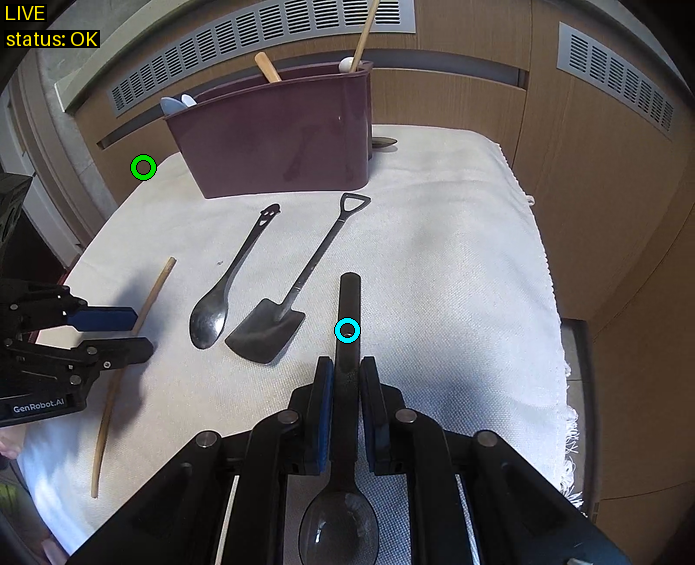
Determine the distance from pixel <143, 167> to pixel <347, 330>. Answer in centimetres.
62.1

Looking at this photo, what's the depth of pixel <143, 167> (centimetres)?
42.2

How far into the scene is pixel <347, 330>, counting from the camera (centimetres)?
13.5

